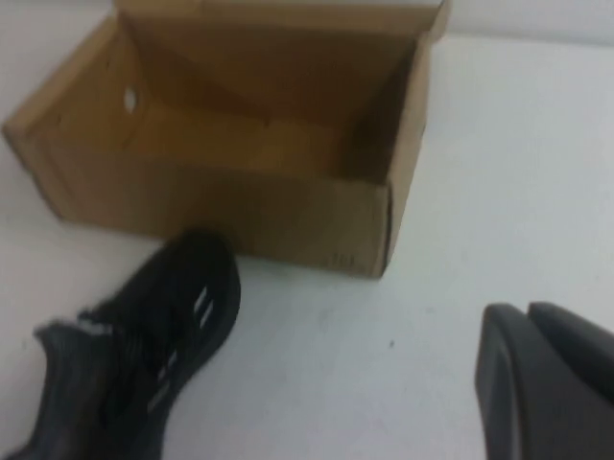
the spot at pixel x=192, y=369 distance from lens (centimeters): 41.8
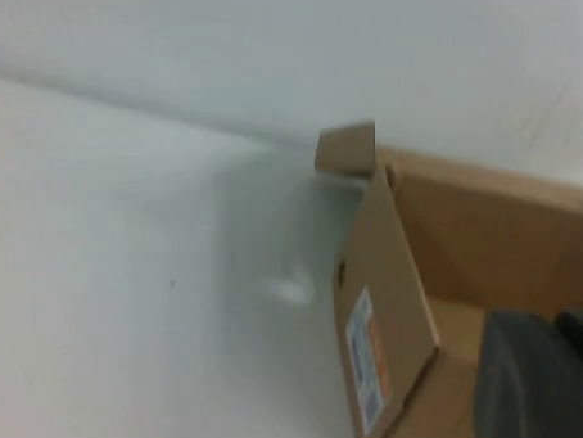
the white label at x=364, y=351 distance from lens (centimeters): 55.8
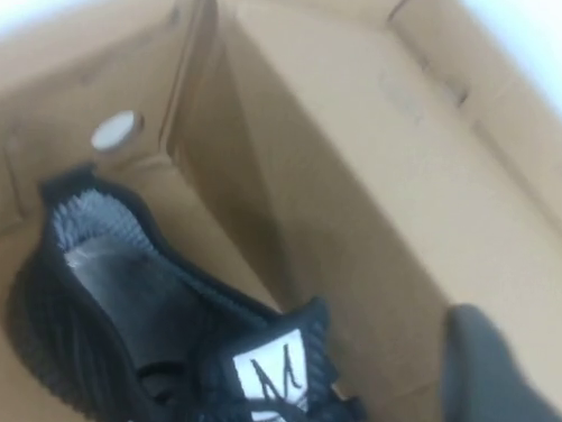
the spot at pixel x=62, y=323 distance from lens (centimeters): 26.6
